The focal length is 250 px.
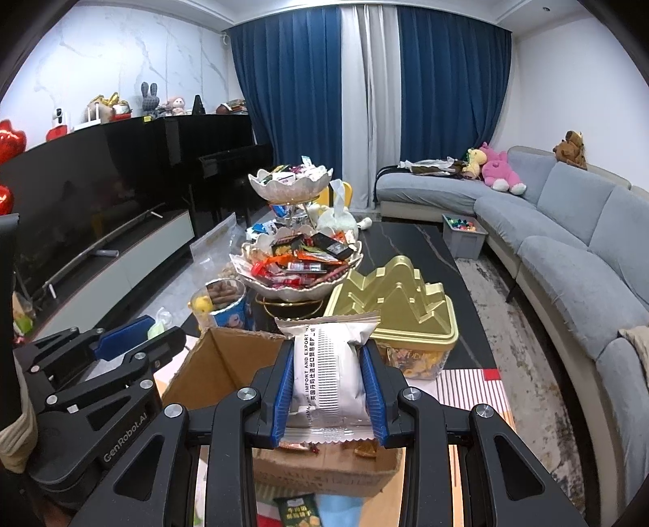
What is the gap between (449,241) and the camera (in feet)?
4.945

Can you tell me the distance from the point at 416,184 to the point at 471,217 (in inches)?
18.85

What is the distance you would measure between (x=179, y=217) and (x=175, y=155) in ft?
1.650

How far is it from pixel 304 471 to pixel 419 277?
277 millimetres

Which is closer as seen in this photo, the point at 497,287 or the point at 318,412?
the point at 318,412

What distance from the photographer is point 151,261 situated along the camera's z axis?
1.198m

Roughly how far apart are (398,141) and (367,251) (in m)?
1.991

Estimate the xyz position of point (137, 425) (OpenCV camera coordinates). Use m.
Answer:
(-0.076, 0.059, 0.065)

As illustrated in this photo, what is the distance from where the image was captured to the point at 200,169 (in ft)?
4.457

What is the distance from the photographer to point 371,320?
0.376 feet

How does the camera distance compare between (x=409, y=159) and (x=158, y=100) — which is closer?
(x=158, y=100)

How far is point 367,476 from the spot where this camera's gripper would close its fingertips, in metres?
0.119

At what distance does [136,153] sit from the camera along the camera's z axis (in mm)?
1138

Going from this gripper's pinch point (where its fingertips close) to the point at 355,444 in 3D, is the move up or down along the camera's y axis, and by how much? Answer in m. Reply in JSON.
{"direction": "down", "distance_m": 0.184}

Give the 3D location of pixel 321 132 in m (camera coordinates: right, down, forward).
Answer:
(-0.072, -1.445, 2.169)

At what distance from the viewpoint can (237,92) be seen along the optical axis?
2.099 metres

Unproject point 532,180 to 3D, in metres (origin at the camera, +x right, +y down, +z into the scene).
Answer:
(1.679, -0.813, 1.418)

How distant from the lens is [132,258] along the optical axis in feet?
3.431

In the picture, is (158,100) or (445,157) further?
(445,157)

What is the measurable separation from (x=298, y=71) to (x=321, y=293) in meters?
2.514

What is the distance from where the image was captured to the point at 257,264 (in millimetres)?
491

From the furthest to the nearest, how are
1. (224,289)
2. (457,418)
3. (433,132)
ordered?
(433,132), (224,289), (457,418)

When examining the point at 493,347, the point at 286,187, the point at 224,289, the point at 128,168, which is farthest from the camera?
the point at 128,168

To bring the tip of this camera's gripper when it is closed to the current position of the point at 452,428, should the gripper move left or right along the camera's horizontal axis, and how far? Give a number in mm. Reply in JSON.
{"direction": "right", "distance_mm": 39}

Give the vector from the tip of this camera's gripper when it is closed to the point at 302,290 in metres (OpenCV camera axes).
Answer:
(-0.046, -0.016, 0.307)

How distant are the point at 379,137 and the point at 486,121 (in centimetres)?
118.5

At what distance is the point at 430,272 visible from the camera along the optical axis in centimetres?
66.0
